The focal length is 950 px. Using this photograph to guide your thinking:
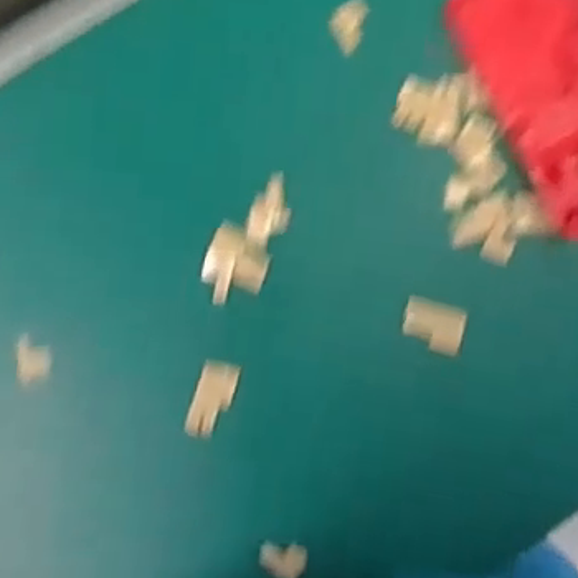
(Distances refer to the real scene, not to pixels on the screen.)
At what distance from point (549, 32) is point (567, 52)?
12 mm

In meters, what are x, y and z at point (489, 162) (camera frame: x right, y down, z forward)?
(0.090, -0.057, 0.425)

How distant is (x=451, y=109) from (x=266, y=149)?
11.8cm

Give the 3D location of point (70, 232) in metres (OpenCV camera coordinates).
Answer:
(-0.115, -0.031, 0.502)

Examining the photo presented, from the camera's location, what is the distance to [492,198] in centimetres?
42.7

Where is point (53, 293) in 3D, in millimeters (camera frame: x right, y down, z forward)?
(-124, 1, 509)

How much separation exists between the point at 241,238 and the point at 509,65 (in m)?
0.14

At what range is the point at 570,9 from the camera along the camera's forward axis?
16.44 inches

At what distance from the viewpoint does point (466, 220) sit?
427 millimetres

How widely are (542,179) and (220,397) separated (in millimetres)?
173

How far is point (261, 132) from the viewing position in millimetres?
502

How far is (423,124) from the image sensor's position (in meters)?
0.42

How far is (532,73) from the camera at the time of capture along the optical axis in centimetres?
42.1

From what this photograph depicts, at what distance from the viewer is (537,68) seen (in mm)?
420

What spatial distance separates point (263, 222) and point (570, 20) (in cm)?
16.5

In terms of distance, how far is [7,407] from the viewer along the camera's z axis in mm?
515

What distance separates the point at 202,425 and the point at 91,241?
0.13 m

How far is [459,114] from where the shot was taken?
0.42m
